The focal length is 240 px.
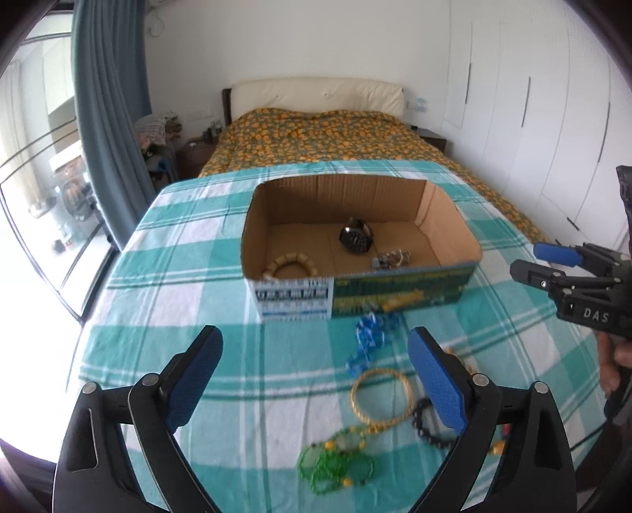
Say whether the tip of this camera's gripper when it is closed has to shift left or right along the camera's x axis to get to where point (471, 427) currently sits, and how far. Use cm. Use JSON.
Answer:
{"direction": "right", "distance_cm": 4.5}

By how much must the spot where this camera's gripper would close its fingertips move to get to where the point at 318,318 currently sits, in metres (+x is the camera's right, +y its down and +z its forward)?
(0.006, 0.033, 0.156)

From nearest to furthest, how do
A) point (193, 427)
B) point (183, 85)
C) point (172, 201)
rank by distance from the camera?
1. point (193, 427)
2. point (172, 201)
3. point (183, 85)

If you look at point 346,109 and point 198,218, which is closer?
point 198,218

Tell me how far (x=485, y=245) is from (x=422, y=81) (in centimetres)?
257.9

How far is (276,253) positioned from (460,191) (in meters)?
0.511

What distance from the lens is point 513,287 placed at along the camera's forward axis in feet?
1.024

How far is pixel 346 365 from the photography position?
0.813ft

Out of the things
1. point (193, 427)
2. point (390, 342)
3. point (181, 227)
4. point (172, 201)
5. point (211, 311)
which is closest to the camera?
point (193, 427)

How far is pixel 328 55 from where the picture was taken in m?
1.677

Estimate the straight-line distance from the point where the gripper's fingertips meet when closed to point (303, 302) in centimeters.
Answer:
13.2

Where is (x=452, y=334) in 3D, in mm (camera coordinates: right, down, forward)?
(177, 94, 266)

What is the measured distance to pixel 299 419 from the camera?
0.673ft

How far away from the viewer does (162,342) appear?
0.260 m

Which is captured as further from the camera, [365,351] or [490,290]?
[490,290]

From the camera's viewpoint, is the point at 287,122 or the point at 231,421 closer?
the point at 231,421

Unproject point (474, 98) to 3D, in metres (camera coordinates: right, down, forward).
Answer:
(1.612, -1.641, 1.633)

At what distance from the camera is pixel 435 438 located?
17.1cm

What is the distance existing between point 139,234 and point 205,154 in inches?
75.47

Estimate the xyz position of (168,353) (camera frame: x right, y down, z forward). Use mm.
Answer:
(-181, 115, 249)

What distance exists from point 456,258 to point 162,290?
1.462ft

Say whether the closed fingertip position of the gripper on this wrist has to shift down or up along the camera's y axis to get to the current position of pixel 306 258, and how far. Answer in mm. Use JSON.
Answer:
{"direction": "up", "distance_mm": 39}

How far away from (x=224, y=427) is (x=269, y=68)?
247.8 cm

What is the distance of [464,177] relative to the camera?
1.272m

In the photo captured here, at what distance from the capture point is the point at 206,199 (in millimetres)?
520

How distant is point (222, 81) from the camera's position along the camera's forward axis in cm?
169.8

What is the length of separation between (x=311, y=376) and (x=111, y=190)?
1.731m
